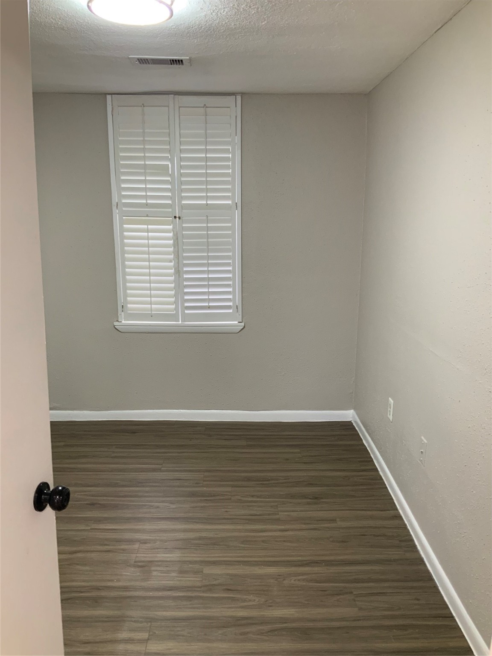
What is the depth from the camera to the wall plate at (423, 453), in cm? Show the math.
Edge pixels: (424, 437), (421, 464)
Real span parallel to the image plane ≈ 12.6 cm
Span in pixels = sqrt((424 - 421)^2 + (464 - 437)^2) = 27 px
Focal length ≈ 550 px
Distance = focal length * real span / span in pixels = 550 * 12.6 / 27 = 256.7 cm
